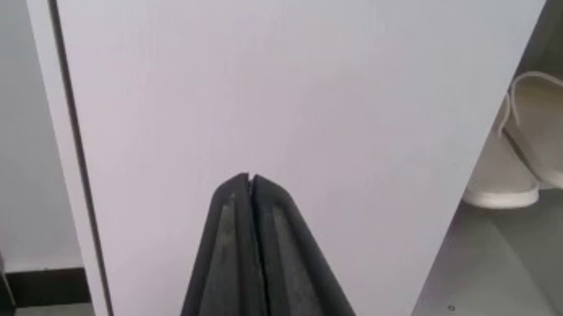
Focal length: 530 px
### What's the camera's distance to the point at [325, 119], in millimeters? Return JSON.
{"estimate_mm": 287}

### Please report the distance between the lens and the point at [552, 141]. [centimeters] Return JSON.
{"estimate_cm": 47.3}

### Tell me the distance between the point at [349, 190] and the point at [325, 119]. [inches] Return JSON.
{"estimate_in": 2.2}

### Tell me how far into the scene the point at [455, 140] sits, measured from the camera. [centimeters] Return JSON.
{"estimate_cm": 31.9}

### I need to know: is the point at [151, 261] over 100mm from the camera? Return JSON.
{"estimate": true}

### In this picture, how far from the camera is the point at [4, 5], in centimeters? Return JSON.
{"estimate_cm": 44.9}

